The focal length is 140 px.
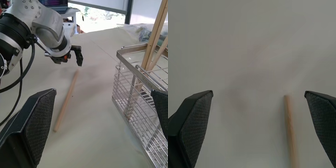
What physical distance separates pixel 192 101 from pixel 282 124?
0.081 meters

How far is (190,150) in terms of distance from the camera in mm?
64

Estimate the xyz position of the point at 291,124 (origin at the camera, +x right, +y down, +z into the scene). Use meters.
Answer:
(0.034, 0.035, 0.120)

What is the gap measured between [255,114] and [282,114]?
0.080 feet

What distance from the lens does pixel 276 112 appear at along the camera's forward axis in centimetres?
12.3

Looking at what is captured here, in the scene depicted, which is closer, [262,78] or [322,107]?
[322,107]

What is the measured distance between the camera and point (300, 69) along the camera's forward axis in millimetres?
126

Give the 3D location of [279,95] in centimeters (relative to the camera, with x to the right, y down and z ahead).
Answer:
(2.4, 1.1, 12.4)

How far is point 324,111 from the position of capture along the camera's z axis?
0.257 feet

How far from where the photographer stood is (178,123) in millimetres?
59

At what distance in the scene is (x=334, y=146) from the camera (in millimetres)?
69

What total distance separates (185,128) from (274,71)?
8.9 cm

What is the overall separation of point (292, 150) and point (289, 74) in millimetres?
66

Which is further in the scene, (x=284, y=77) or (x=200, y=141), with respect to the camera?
(x=284, y=77)

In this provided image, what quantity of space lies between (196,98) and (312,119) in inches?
3.06

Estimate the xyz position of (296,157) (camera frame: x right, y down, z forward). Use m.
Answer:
(0.038, 0.062, 0.116)

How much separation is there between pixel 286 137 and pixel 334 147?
0.053 metres

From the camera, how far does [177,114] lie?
63mm

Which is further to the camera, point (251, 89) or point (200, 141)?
point (251, 89)

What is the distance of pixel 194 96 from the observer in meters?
0.078

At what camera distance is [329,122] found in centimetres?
7.2
